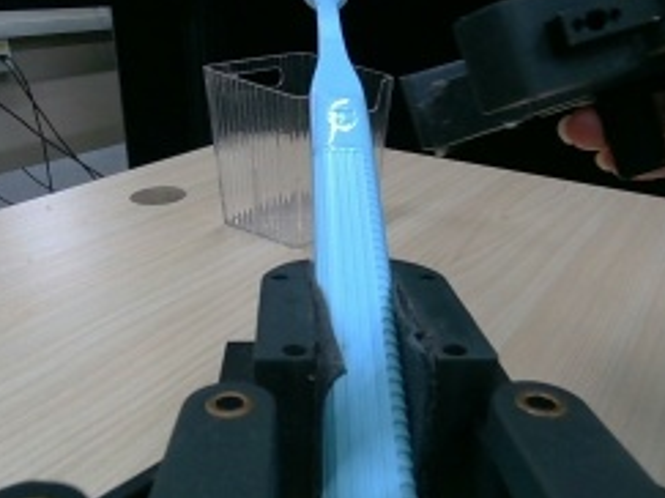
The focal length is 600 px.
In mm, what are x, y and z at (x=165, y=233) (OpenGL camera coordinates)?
(-124, 11, -435)

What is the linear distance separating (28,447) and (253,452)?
0.708ft

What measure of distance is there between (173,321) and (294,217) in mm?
118

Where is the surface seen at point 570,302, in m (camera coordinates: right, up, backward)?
(0.139, -0.031, -0.353)

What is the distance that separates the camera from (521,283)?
0.373 m

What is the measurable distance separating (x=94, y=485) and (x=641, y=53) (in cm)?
22.4

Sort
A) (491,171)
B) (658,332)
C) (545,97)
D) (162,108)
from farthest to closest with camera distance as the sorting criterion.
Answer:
(162,108) → (491,171) → (658,332) → (545,97)

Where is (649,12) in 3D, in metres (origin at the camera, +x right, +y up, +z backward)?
(0.076, 0.057, -0.147)

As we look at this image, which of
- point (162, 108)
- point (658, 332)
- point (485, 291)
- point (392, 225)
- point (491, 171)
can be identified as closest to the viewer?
point (658, 332)

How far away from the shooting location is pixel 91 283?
36.1 centimetres

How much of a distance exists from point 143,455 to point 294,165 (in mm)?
212

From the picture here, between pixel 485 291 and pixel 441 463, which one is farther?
pixel 485 291

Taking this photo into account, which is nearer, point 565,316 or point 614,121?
point 614,121

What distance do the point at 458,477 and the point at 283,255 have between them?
0.332 metres

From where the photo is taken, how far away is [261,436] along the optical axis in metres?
0.062

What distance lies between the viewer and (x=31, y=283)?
359 millimetres

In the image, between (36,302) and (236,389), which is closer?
(236,389)

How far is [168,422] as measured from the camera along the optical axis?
0.814 feet

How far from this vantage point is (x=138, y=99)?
1536mm

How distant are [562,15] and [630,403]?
0.195 meters

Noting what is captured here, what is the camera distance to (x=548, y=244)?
0.429 m

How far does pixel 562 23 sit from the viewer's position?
14.2cm

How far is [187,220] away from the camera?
46.2 centimetres
